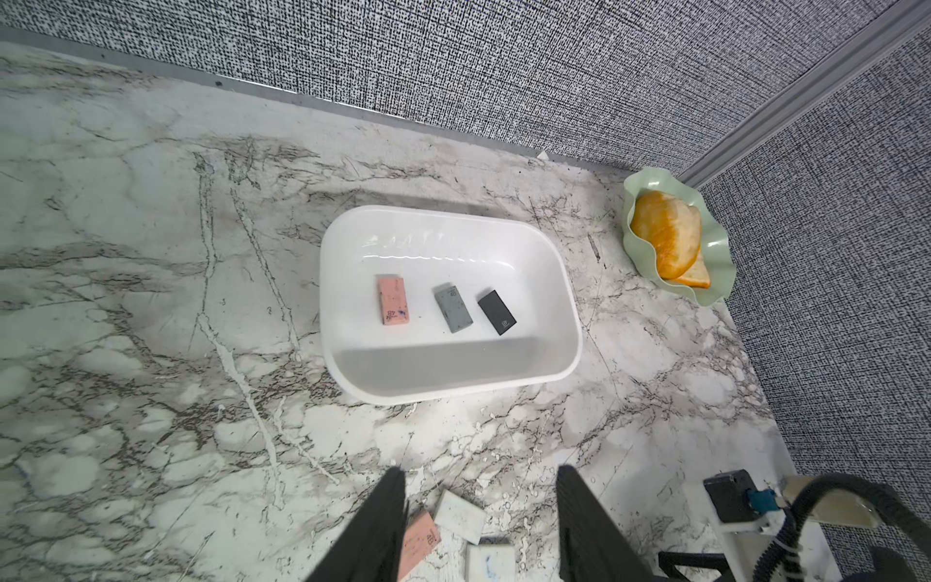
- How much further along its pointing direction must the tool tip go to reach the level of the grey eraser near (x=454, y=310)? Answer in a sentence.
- The gripper's remaining advance to be level with the grey eraser near (x=454, y=310) is 0.234 m.
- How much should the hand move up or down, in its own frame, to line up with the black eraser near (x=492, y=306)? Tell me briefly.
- Move the gripper 0.085 m down.
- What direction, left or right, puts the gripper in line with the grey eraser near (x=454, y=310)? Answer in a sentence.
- Relative to the gripper, the grey eraser near (x=454, y=310) is on the left.
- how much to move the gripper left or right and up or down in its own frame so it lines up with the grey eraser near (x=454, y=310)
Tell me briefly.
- Move the gripper 0.022 m left and 0.078 m down.
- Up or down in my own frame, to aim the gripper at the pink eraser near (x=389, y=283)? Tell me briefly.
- Go down.
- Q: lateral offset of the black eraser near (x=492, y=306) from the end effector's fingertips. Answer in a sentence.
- The horizontal offset in the image from the tool tip to the black eraser near (x=492, y=306) is 0.019 m right.
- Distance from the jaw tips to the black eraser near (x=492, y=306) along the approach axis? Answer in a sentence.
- Ignoring sideways offset, the black eraser near (x=492, y=306) is ahead of the fingertips along the gripper's axis by 0.255 m.
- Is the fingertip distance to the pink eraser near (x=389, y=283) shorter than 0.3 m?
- yes
